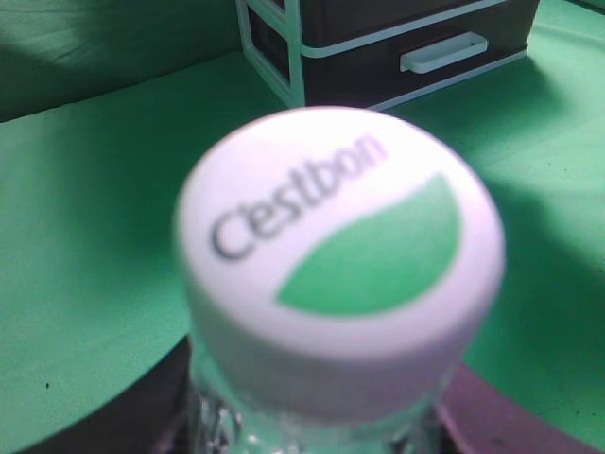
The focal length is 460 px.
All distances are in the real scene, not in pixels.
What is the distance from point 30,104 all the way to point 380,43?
0.448m

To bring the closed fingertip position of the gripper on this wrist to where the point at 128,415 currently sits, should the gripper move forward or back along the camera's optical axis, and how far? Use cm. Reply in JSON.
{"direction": "back", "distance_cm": 5.1}

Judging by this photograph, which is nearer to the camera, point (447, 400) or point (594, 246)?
point (447, 400)

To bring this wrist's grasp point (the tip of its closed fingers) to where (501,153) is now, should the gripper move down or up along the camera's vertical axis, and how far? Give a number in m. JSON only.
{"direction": "up", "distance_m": 0.095}

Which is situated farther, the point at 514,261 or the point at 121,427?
the point at 514,261

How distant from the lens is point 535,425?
68mm

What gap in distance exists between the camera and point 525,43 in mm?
635

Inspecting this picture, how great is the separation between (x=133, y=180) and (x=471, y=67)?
0.444m

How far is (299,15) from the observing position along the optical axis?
464mm

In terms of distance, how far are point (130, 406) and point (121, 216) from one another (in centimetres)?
43.5

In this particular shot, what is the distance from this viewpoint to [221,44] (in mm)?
685

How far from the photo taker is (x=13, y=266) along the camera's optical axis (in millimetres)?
439

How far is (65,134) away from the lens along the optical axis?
1.901ft

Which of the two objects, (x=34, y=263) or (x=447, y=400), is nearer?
(x=447, y=400)

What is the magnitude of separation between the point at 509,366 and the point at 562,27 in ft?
1.902

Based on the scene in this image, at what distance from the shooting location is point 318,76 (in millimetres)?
510

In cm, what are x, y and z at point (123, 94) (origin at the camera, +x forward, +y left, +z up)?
(63.8, 24.4, 16.0)

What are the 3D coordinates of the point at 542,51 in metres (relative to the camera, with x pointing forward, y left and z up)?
(0.659, -0.336, 0.224)

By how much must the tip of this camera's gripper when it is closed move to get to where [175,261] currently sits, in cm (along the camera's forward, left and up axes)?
(31.1, 12.0, -1.5)

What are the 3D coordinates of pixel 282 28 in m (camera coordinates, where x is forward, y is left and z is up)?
(0.517, 0.023, 0.202)

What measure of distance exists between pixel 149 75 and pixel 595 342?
1.980 feet

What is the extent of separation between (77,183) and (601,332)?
51.6 centimetres

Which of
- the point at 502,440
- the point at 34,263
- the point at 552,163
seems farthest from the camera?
the point at 552,163

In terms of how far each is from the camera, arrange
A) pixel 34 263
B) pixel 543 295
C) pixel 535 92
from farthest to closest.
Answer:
pixel 535 92 → pixel 34 263 → pixel 543 295

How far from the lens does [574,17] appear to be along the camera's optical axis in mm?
725

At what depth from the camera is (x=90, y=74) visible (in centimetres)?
61.6

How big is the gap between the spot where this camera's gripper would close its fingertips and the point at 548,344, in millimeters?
307
